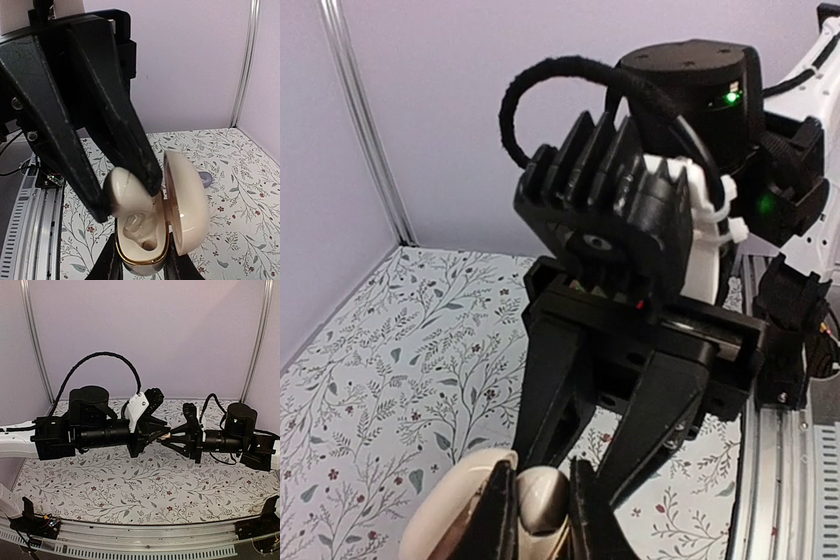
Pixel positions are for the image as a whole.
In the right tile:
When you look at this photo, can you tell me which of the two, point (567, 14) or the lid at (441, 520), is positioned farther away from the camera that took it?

Point (567, 14).

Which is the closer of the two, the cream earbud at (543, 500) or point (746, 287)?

The cream earbud at (543, 500).

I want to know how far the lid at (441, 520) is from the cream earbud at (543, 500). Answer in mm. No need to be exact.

38 mm.

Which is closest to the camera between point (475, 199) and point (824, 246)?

Point (824, 246).

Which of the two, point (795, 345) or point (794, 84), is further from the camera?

Point (795, 345).

